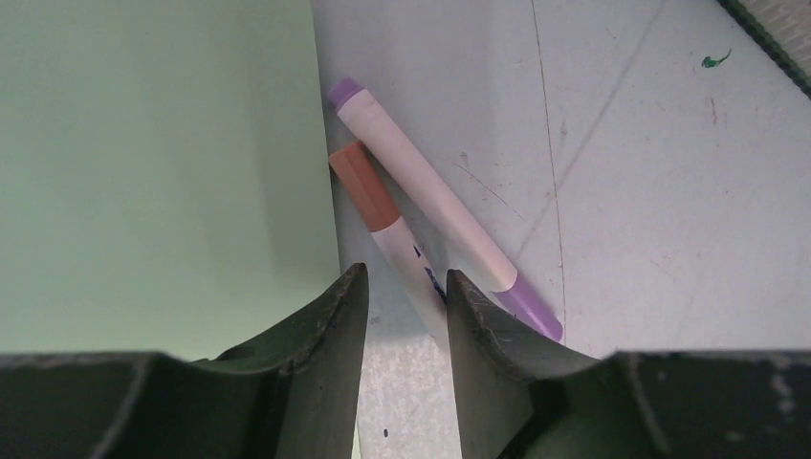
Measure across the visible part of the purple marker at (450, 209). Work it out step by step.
Real size ≈ 1.2 cm
Opposite edges: (434, 224), (460, 201)
Size in pixels = √((460 - 434)² + (224 - 201)²) = 35 px
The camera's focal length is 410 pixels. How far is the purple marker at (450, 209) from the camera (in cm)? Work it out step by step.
Distance from the camera = focal length · real size / size in pixels = 410 · 1.2 / 35 = 14.1 cm
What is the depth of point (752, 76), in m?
0.157
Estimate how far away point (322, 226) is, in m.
0.148
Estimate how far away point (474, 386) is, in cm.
8.1
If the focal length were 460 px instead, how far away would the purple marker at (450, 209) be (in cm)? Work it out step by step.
Distance from the camera = focal length · real size / size in pixels = 460 · 1.2 / 35 = 15.8 cm
